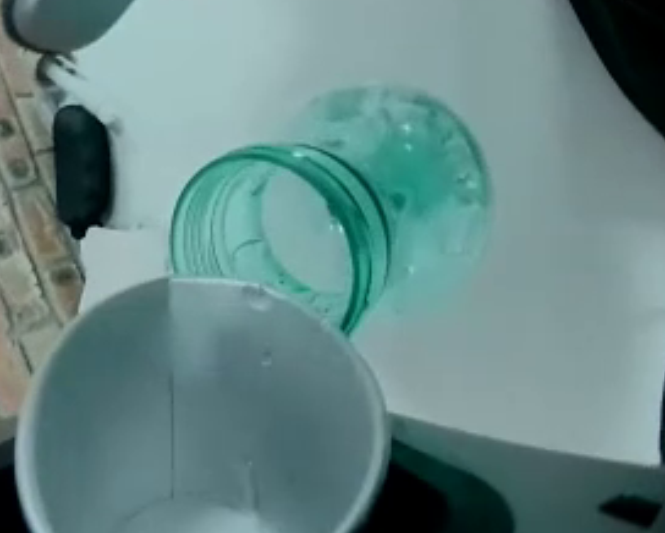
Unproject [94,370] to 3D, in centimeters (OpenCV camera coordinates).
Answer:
(-5.9, 2.9, 8.0)

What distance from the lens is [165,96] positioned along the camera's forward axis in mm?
365

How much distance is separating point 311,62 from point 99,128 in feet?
0.885

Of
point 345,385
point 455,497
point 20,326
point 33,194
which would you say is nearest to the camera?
point 455,497

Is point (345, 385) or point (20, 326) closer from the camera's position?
point (345, 385)

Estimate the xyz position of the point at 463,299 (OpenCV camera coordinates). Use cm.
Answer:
(11.1, 2.8, 33.1)

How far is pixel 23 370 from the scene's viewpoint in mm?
311

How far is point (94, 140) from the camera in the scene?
0.362 metres

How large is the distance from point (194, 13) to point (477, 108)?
0.297 meters

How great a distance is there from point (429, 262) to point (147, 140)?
338 millimetres

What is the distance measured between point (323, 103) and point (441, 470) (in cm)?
30.9

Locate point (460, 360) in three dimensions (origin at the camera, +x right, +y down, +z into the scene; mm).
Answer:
(117, 84, 348)

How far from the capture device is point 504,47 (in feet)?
0.887

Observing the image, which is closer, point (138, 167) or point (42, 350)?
point (42, 350)

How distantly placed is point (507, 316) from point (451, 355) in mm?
59

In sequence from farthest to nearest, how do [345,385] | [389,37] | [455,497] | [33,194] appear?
[33,194]
[389,37]
[345,385]
[455,497]

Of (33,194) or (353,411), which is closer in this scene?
(353,411)

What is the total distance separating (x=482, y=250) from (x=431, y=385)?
0.134 meters

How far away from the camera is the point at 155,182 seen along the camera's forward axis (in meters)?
0.402

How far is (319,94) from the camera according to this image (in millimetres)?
320

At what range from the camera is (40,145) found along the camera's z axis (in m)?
0.410

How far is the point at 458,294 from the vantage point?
0.330 meters

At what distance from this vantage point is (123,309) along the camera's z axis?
8.8 centimetres
